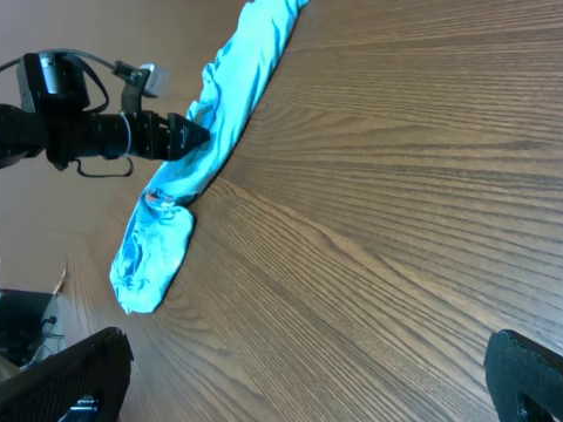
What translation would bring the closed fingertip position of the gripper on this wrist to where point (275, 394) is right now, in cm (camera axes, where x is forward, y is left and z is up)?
(24.4, 1.2, -12.9)

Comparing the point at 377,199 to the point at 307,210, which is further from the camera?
the point at 307,210

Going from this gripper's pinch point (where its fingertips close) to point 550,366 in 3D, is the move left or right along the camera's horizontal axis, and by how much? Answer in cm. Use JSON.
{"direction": "right", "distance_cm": 4.5}

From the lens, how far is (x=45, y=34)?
766 mm

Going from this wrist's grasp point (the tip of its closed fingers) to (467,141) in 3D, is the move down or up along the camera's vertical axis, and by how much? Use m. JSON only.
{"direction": "up", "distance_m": 0.090}

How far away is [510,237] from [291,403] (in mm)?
220

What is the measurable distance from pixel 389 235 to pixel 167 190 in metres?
0.39

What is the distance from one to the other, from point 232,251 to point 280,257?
0.09 meters

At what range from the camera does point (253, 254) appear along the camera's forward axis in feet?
1.43

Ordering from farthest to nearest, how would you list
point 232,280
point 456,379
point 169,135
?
1. point 169,135
2. point 232,280
3. point 456,379

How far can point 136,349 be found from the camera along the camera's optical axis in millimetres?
547

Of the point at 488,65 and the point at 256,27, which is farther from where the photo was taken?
the point at 256,27

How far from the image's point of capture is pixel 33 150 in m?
0.46

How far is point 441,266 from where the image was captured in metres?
0.27

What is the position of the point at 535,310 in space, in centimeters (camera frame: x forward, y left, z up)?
(21.8, -15.3, -6.0)

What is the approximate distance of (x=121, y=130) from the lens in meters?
0.52

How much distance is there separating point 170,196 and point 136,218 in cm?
10.4

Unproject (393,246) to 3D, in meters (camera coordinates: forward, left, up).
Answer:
(0.306, -0.092, -0.029)

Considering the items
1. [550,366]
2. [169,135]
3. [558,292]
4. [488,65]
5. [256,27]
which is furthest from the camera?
[256,27]

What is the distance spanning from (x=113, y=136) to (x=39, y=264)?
21.94 inches

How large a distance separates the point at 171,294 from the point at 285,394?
0.26 meters

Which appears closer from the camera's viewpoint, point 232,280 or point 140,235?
point 232,280

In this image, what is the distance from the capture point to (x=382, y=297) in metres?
0.30

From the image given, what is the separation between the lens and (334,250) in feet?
1.15

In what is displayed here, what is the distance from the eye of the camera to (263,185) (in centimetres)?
47.4

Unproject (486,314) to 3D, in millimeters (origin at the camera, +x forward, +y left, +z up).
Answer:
(237, -132, -67)

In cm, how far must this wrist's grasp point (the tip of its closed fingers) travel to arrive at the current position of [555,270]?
20.1
